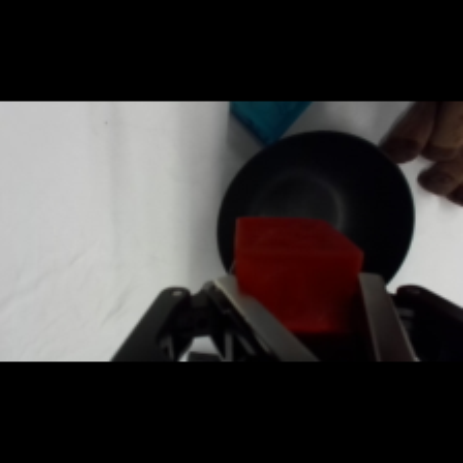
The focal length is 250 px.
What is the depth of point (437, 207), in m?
0.28
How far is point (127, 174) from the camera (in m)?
0.27
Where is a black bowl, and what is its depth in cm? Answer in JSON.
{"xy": [344, 180], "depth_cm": 26.4}
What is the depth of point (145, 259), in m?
0.29
